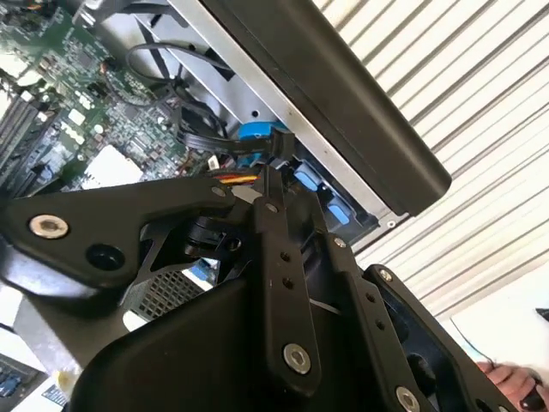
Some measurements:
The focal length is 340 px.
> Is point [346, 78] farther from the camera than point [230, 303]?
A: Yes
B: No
A
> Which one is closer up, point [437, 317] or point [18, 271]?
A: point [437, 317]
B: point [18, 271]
B
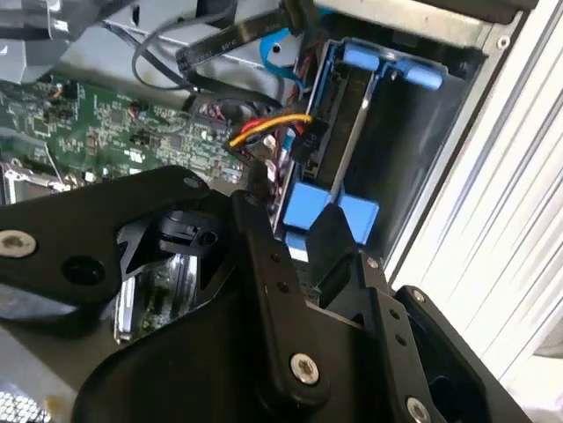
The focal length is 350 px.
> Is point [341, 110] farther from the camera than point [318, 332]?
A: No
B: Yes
B
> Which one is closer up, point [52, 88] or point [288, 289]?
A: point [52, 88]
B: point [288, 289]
B
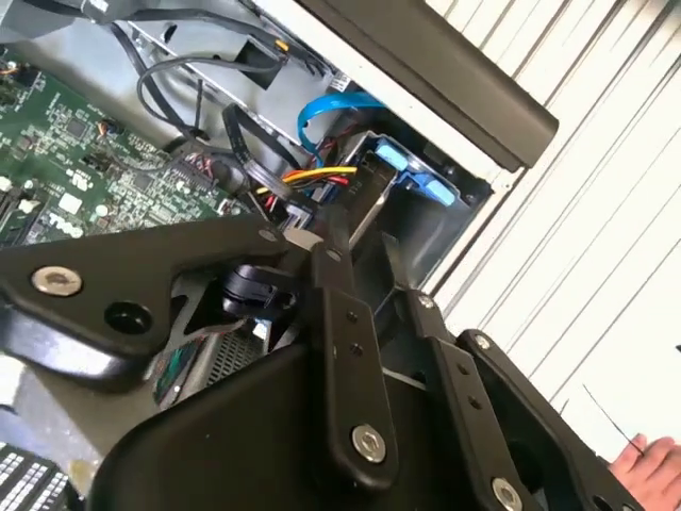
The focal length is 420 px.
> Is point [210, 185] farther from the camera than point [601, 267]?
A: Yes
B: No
B
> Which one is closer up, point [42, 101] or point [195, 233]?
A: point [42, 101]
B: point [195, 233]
B
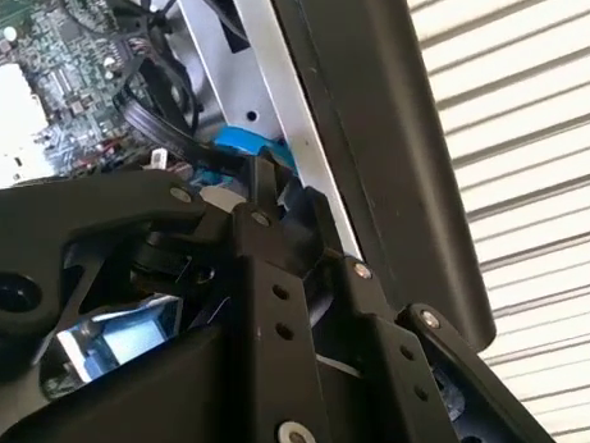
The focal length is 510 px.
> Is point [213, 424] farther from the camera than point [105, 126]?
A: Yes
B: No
B
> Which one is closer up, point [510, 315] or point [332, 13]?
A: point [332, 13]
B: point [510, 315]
A
